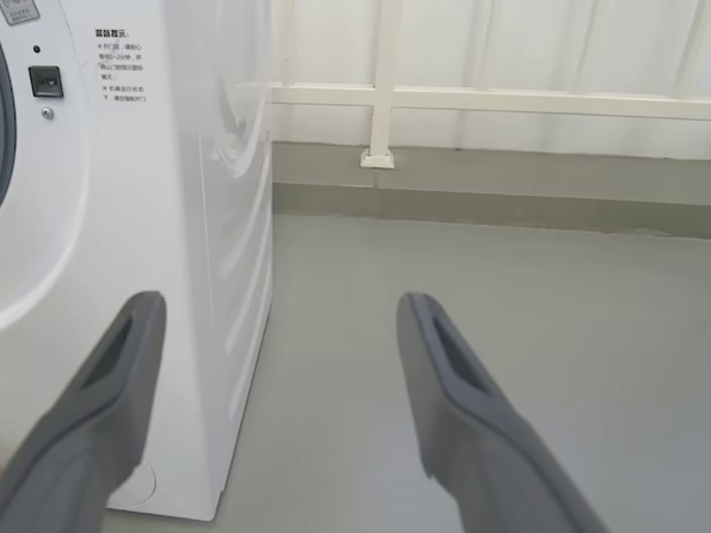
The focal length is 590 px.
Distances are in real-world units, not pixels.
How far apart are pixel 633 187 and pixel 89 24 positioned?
1.088m

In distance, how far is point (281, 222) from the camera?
1.113 metres

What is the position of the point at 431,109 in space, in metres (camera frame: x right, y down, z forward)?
(0.155, -0.323, 1.221)

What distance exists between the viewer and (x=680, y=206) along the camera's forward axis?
3.704 ft

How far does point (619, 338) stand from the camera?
889mm

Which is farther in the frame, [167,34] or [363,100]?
[363,100]

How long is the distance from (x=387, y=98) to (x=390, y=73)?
0.047 metres

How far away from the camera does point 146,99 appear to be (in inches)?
13.49

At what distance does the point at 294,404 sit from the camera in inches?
28.92

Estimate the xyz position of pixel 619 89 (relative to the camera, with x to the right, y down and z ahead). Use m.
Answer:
(0.493, -0.336, 1.160)

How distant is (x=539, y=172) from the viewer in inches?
47.62

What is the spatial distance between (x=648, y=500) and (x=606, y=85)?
0.778 m

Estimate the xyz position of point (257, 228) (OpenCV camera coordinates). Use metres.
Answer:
(-0.117, -0.045, 0.696)

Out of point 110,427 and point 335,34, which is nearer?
point 110,427

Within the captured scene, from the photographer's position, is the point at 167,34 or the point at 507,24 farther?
the point at 507,24

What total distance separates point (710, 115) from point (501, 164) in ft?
1.198

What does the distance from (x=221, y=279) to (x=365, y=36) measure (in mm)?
721

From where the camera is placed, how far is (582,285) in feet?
3.265

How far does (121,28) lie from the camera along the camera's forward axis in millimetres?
319

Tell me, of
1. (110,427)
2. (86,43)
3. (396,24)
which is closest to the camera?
(110,427)

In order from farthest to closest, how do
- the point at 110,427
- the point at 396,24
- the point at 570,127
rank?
the point at 570,127
the point at 396,24
the point at 110,427

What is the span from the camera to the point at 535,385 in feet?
2.614

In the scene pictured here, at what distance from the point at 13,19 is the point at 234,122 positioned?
0.213m
